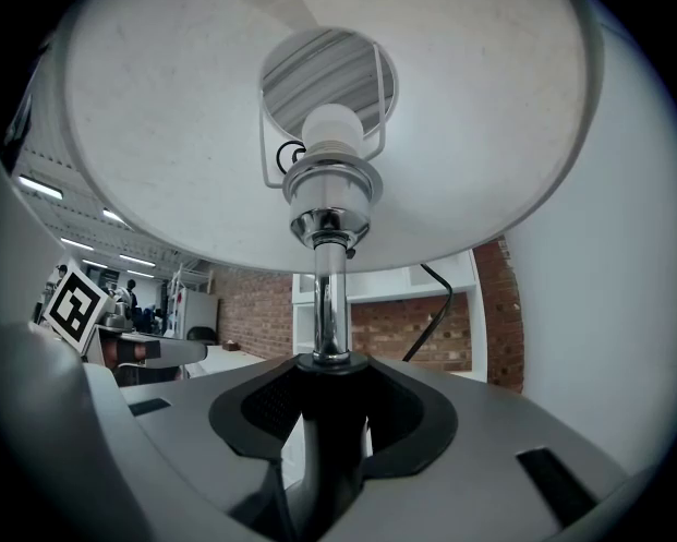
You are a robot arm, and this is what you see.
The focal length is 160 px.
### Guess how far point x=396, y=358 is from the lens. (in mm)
896 millimeters

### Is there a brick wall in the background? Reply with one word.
Yes

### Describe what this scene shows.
A wide-angle view looks up under a large white lampshade, with a pale bulb in a shiny metal socket on a chrome stem. Grey and black gripper parts fill the lower part of the view. Behind are white shelves, a brick wall and, to the left, a workspace with ceiling lights and a black-and-white square marker.

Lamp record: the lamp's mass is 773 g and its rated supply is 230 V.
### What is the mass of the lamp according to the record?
The lamp's mass is 773 g.

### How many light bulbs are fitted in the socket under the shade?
There is one light bulb in the socket.

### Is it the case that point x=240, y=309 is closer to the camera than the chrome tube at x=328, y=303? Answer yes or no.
no

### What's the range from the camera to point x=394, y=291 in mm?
720 millimeters

